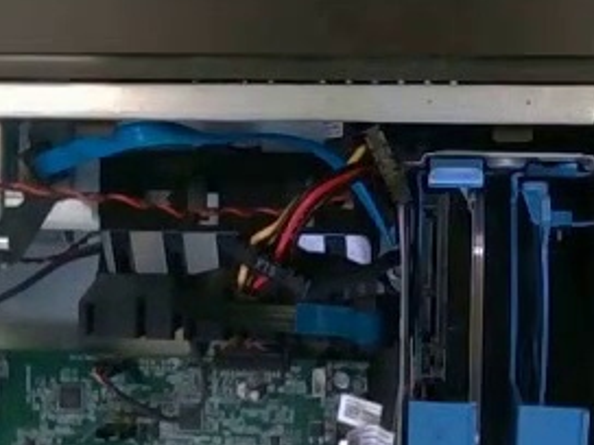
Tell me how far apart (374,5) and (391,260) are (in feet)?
0.27

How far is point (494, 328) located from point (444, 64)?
3.68 inches

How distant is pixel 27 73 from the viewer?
266 millimetres

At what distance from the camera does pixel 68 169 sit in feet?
0.96

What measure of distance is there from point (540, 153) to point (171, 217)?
14.2cm

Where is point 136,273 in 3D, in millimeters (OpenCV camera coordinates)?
(-61, 20, 339)

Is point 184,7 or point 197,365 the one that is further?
point 197,365

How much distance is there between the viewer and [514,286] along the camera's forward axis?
27.6cm

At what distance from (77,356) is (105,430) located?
0.126ft

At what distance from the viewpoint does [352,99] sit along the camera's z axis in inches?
9.77

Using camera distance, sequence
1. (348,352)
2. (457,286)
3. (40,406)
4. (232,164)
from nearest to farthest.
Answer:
1. (457,286)
2. (232,164)
3. (348,352)
4. (40,406)

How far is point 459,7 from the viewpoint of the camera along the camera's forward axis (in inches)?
9.54

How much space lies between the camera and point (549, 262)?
0.931 ft

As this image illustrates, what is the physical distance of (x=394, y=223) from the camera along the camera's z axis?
0.31 meters

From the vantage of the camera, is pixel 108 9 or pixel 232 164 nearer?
pixel 108 9

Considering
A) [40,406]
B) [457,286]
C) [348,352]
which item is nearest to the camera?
[457,286]

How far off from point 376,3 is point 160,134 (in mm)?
76

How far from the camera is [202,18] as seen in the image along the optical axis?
0.839 ft

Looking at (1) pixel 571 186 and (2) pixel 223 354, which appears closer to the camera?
(1) pixel 571 186

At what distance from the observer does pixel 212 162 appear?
0.32 metres

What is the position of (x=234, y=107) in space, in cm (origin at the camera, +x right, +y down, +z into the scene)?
(-1.7, -3.3, 25.5)

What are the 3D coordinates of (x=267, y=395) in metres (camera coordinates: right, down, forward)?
(-0.013, 0.082, 0.410)
